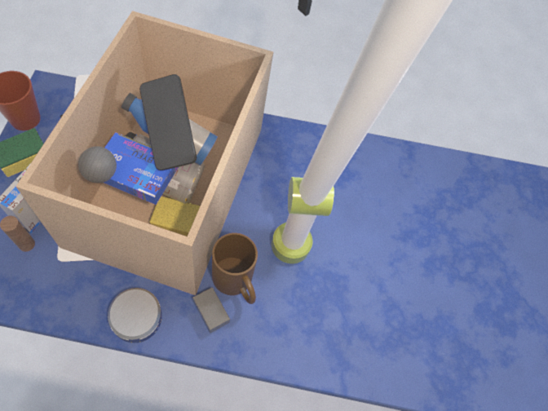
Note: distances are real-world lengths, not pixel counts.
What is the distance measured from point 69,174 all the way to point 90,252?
13.7cm

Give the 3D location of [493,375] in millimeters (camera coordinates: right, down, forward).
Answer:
(365, 284, 815)

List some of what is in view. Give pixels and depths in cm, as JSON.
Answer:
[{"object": "sponge", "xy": [174, 215], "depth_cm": 84.0}, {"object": "cylinder", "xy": [17, 233], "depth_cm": 74.9}, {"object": "can", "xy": [134, 315], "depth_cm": 74.8}]

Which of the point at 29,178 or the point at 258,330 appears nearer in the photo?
the point at 29,178

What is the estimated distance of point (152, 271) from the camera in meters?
0.770

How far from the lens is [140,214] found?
0.865 m

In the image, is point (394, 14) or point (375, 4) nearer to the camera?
point (394, 14)

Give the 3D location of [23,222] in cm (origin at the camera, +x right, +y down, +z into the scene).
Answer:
(-43.4, 2.9, 78.5)

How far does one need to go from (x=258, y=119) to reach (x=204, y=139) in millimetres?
141

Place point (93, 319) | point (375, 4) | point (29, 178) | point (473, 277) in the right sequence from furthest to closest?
1. point (375, 4)
2. point (473, 277)
3. point (93, 319)
4. point (29, 178)

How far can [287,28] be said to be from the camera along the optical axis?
6.747ft

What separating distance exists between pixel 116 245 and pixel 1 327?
0.890 m

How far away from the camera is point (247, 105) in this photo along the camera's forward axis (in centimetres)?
74.0

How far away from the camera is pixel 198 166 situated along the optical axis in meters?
0.821

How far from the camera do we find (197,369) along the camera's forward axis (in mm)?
1356

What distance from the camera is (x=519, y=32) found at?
87.12 inches

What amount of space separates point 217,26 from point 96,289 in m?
1.529

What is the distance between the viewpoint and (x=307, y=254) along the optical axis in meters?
0.863
